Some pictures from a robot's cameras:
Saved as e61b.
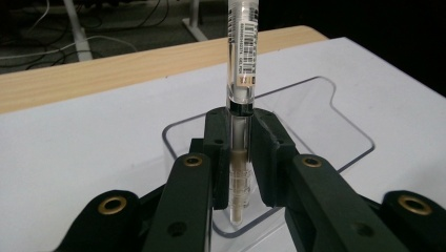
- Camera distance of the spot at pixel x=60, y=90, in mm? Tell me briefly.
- 290mm or so.
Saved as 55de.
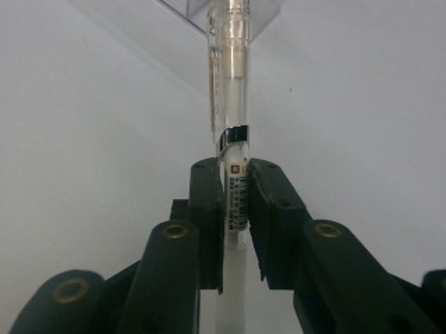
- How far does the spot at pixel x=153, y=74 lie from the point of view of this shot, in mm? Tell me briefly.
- The camera is 191mm from the spot at pixel x=153, y=74.
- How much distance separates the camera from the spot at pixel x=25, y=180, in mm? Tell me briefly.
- Depth: 161mm.
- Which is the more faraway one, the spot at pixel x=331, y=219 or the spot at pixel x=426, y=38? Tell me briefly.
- The farther one is the spot at pixel x=426, y=38.
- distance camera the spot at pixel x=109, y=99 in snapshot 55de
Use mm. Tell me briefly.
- Close to 182mm.
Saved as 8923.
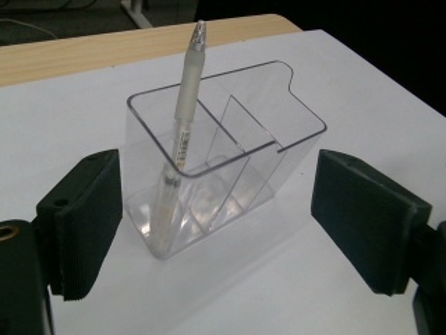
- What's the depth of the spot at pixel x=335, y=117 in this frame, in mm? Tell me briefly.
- Somewhere near 388mm.
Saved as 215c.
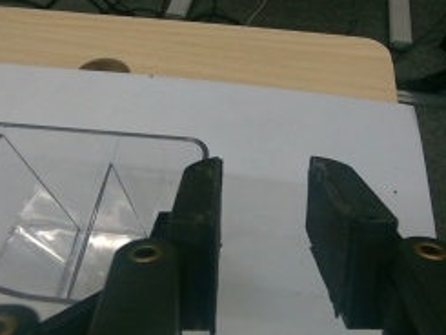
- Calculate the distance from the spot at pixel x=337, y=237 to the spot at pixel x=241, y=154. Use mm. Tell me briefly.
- Close to 188mm.
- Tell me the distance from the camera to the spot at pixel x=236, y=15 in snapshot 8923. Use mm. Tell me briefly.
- 1308mm from the camera.
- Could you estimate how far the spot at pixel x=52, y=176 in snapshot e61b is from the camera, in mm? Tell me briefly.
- Approximately 194mm.
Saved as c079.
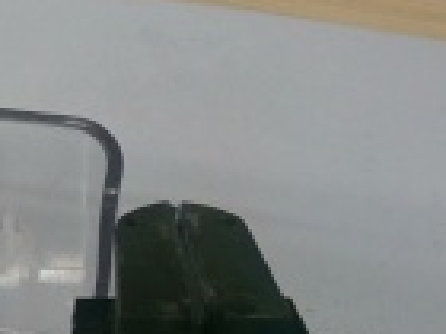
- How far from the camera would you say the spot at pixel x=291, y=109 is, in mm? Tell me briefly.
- It's 230mm away.
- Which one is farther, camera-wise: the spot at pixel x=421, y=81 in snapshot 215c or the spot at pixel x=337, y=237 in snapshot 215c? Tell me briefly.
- The spot at pixel x=421, y=81 in snapshot 215c is farther.
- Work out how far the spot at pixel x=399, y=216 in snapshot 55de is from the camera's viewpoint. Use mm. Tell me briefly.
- 191mm or so.
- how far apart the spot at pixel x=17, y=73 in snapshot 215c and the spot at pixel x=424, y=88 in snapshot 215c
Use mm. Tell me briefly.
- It's about 1045mm.
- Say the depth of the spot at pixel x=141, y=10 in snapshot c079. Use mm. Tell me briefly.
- I'd estimate 244mm.
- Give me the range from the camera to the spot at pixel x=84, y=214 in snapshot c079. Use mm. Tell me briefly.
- The depth is 199mm.
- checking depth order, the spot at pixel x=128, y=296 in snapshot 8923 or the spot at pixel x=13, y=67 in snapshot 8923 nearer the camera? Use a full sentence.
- The closer one is the spot at pixel x=128, y=296 in snapshot 8923.
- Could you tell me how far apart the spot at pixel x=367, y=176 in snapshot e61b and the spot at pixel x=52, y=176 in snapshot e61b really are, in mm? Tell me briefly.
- ~307mm
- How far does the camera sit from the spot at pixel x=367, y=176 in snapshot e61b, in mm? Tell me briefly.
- 244mm from the camera.
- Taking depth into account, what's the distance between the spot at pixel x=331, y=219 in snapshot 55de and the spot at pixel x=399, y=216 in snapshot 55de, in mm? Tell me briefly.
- I get 44mm.
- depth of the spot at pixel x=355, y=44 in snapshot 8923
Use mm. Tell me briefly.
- The spot at pixel x=355, y=44 in snapshot 8923 sits about 843mm away.
